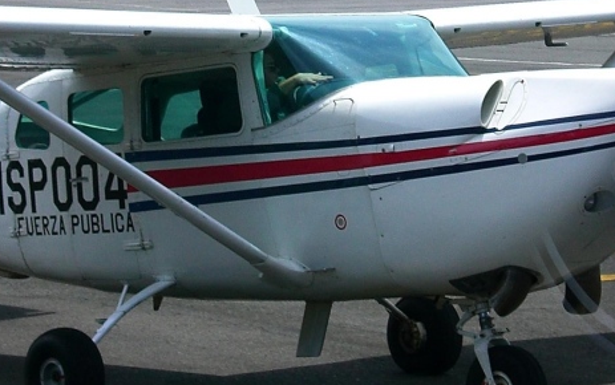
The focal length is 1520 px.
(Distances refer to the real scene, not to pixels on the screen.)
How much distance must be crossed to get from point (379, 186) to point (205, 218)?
41.5 inches

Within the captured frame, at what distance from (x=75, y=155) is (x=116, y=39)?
1.24 m

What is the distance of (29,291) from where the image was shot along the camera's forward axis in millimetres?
12618

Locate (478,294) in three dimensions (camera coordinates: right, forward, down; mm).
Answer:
(909, 8092, 539)

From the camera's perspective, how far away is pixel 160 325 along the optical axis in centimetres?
1120

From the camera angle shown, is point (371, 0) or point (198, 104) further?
point (371, 0)

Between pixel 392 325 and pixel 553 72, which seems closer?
pixel 553 72

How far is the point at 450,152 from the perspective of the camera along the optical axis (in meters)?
7.81

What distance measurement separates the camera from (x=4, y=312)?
11.8 meters

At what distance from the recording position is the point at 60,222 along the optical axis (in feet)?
31.2

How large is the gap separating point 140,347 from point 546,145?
13.2 ft

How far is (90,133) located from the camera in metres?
9.30

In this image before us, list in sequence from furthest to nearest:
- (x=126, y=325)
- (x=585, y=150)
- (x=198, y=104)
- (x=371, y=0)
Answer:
(x=371, y=0) > (x=126, y=325) > (x=198, y=104) > (x=585, y=150)

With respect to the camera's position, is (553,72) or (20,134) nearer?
(553,72)

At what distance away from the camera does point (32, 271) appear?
981 centimetres

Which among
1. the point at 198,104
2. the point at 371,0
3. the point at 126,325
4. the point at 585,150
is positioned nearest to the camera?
the point at 585,150

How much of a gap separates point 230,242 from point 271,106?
800mm

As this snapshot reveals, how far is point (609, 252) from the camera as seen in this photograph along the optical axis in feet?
25.6

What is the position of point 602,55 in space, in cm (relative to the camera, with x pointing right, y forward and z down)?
(549, 2839, -256)

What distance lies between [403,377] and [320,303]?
111 cm

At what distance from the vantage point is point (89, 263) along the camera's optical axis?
372 inches

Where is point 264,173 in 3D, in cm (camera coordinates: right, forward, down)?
(-24, 862, -11)

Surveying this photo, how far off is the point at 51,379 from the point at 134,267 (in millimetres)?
902
